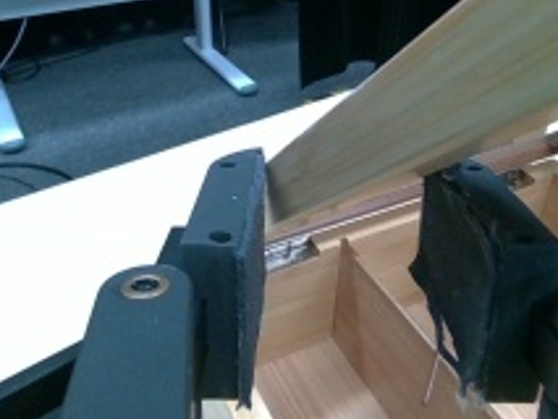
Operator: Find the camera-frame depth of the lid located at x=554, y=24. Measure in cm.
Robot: 5.1 centimeters
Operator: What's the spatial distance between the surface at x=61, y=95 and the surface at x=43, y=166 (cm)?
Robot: 45.2 centimeters
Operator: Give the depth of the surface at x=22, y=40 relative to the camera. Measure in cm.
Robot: 219.6 centimeters
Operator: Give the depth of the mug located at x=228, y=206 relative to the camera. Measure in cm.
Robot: I can't spot any mug.
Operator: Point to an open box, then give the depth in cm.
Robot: x=357, y=367, 29.6 centimeters
